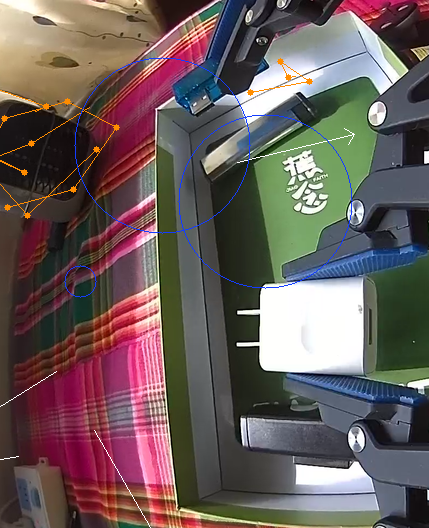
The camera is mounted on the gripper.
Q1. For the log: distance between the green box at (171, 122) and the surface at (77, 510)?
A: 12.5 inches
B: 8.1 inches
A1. A: 12.5 inches

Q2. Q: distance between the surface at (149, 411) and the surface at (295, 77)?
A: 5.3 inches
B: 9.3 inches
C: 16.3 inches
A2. B: 9.3 inches

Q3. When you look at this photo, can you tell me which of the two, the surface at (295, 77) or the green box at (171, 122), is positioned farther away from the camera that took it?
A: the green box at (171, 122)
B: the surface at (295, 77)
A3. A: the green box at (171, 122)

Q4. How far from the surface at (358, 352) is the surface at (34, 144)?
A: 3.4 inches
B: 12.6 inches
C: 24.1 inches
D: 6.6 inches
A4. B: 12.6 inches

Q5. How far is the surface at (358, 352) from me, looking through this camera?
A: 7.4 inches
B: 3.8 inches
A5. B: 3.8 inches

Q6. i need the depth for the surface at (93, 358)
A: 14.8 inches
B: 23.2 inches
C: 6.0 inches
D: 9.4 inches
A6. D: 9.4 inches

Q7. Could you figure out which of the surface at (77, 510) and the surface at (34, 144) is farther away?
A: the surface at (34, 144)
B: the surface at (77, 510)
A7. A: the surface at (34, 144)

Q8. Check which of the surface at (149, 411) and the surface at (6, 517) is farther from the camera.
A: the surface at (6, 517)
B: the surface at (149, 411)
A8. A: the surface at (6, 517)

